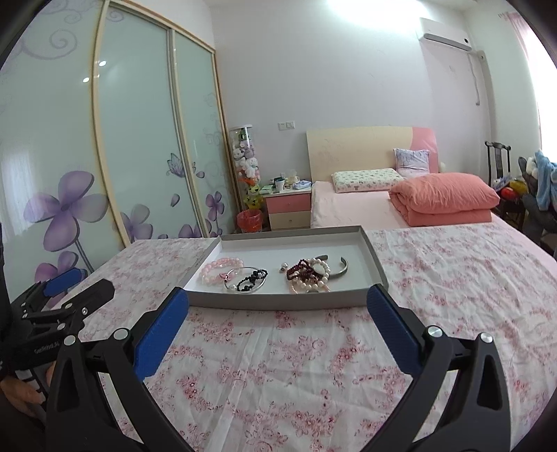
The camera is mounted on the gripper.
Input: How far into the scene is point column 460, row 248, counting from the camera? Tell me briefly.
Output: 33.0 cm, roughly.
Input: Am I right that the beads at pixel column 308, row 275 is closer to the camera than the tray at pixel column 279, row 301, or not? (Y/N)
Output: N
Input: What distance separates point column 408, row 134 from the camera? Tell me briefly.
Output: Its depth is about 183.9 cm.
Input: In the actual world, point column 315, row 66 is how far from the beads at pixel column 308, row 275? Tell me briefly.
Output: 232.6 cm
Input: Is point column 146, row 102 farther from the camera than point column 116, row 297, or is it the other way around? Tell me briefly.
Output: Point column 146, row 102 is more distant.
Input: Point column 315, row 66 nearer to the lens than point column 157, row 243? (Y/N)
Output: N
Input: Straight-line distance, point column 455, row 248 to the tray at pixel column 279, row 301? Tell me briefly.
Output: My estimate is 38.0 cm.
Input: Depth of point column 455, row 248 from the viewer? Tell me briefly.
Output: The camera is 33.6 cm from point column 455, row 248.
